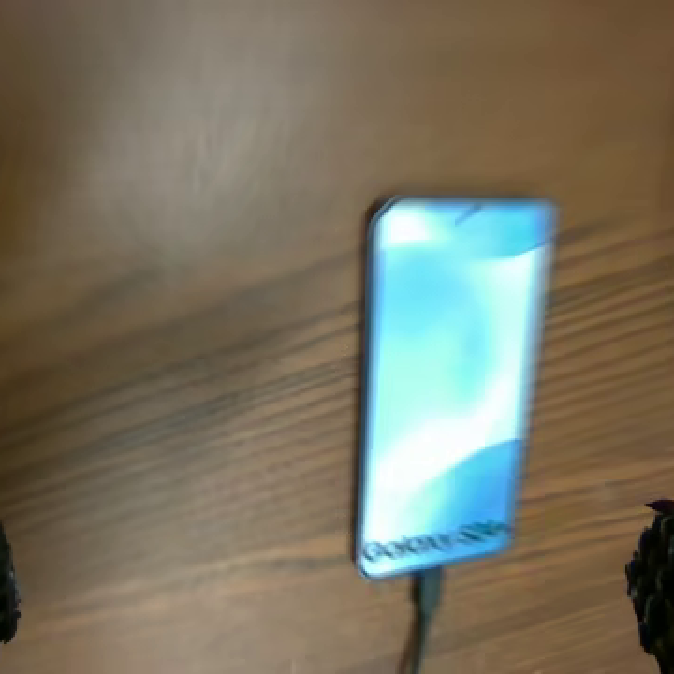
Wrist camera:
9 cm forward along the gripper axis — would that still leave it short of the phone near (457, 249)? Write 1 for yes and 0 for no.
Answer:
1
how much sideways and how much vertical for the gripper to target the phone
Give it in centimeters.
Answer:
right: 5.7 / up: 0.2
